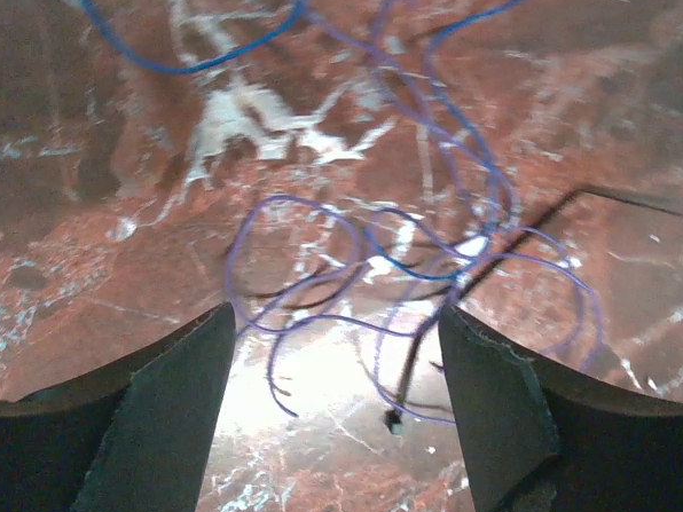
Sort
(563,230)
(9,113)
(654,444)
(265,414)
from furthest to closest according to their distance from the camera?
1. (563,230)
2. (265,414)
3. (9,113)
4. (654,444)

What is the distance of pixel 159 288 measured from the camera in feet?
0.648

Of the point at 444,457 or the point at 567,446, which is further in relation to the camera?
the point at 444,457

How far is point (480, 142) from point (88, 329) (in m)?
0.202

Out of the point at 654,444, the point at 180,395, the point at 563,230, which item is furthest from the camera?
the point at 563,230

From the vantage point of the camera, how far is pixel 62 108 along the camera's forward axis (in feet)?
0.558

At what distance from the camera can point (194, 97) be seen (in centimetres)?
18.2

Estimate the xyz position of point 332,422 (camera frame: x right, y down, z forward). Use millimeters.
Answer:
(-5, 89, 240)

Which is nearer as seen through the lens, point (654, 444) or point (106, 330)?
point (654, 444)

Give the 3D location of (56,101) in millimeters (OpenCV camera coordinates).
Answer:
(-109, -59, 169)

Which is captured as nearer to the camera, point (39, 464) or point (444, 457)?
point (39, 464)

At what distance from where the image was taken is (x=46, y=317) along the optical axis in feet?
0.617

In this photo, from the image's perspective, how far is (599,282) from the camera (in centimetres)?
26.6

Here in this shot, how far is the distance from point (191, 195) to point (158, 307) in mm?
53

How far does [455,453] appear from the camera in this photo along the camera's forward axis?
27.0cm

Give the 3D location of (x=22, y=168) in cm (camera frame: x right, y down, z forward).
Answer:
(-12.4, -3.4, 17.2)

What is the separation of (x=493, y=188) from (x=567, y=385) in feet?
0.546

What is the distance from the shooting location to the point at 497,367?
0.299 feet

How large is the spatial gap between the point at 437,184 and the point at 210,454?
0.523 feet

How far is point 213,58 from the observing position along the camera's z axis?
0.180 meters

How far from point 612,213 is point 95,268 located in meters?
0.270

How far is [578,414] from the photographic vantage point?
61 mm

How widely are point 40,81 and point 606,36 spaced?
0.260m
